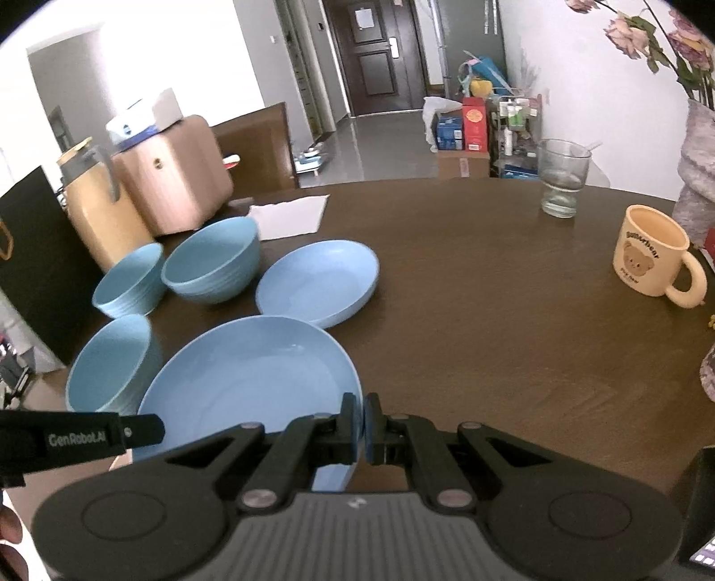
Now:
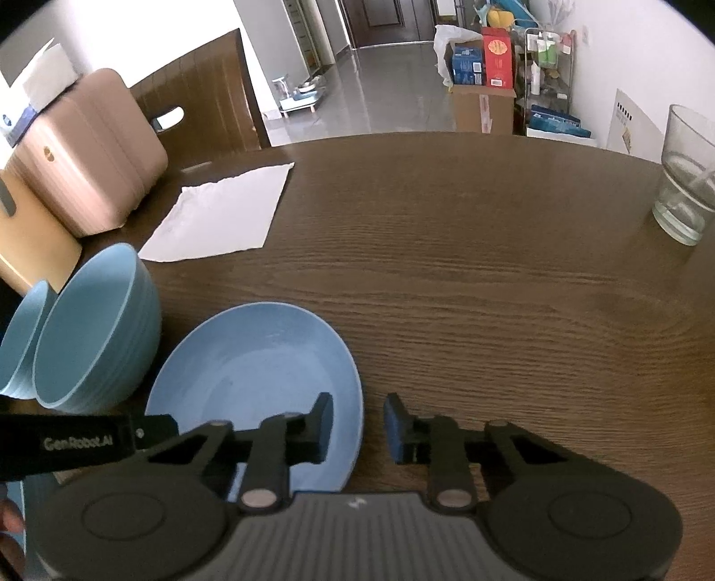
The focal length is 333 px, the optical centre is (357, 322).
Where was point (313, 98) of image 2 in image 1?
[317, 163]
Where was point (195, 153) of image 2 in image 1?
[243, 191]
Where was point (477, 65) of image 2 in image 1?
[458, 132]
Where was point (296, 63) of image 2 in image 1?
[302, 129]
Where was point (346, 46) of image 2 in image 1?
[346, 114]
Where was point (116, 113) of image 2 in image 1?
[205, 148]
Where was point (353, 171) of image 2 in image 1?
[364, 199]
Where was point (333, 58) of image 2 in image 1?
[334, 126]
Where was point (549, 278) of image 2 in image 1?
[467, 235]
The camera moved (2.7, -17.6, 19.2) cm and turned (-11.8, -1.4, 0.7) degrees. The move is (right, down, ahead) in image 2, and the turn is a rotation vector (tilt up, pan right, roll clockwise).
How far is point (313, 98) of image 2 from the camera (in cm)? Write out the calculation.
Match in image 1: (317, 163)
Lens distortion: too large to triangulate
Estimated depth ≈ 216.3 cm
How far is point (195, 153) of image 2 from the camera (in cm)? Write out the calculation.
Match in image 1: (243, 191)
Lens distortion: too large to triangulate
Estimated depth ≈ 54.1 cm
